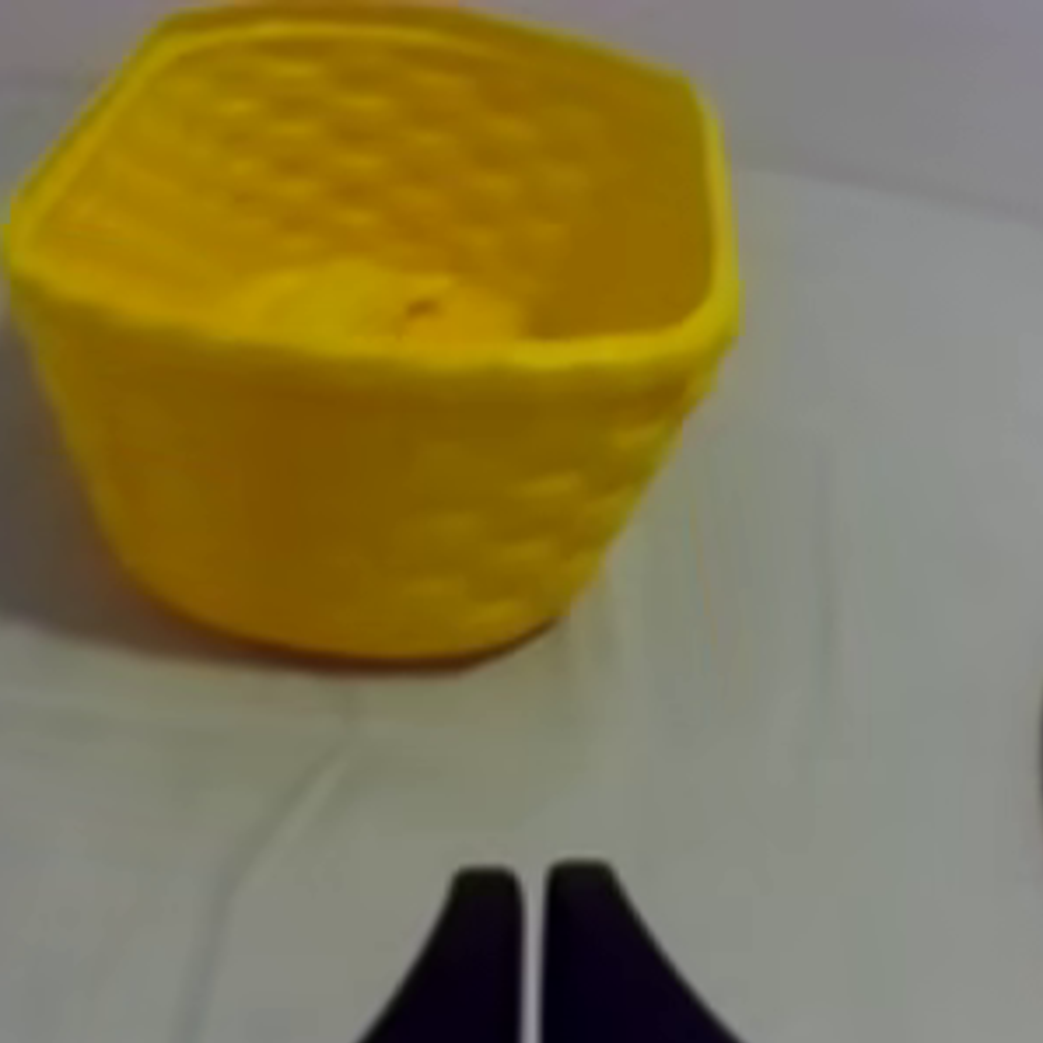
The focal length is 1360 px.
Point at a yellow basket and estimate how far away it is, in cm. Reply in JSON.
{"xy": [372, 229], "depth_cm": 50.5}
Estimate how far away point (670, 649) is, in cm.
41.8
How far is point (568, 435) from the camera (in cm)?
32.7
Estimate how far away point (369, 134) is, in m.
0.483
